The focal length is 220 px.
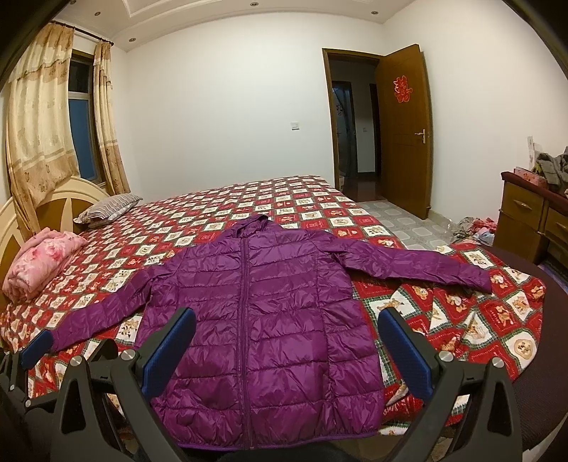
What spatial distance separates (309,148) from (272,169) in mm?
473

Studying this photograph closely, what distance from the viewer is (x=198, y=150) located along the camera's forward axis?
82.79 inches

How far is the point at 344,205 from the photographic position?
2.888ft

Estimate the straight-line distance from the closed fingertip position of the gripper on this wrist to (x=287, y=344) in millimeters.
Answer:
220

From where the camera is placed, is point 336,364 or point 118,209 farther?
point 118,209

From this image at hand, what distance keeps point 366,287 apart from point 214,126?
2.300m

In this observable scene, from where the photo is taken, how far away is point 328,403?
0.241 meters

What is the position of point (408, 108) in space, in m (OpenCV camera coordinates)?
(1.295, -1.458, 1.729)

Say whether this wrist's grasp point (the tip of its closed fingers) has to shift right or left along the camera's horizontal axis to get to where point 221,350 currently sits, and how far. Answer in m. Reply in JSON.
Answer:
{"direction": "left", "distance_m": 0.106}

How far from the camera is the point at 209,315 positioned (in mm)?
379

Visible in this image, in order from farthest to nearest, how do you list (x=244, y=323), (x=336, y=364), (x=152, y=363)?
1. (x=244, y=323)
2. (x=336, y=364)
3. (x=152, y=363)

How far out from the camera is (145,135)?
1.898m

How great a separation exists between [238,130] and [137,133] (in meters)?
1.239

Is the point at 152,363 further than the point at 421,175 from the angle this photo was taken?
No

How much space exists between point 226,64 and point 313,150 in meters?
1.432

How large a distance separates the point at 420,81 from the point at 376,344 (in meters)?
2.354

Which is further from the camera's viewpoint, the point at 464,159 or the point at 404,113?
the point at 404,113

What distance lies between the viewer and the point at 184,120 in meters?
1.928

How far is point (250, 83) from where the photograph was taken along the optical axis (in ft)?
6.083

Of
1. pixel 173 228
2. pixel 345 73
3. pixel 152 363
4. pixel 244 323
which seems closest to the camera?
pixel 152 363

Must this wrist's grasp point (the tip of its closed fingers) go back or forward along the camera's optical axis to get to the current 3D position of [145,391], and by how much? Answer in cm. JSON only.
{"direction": "back", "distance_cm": 7.1}

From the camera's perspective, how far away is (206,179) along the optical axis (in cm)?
225.7

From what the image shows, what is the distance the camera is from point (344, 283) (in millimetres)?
431

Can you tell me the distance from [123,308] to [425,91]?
8.401 feet

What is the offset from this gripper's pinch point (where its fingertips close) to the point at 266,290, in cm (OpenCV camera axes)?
(-4.1, 5.3, 30.8)

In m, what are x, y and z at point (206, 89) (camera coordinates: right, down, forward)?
(-0.868, -1.691, 1.814)

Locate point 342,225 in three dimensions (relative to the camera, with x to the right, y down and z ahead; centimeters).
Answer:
(18.5, -6.7, 70.9)
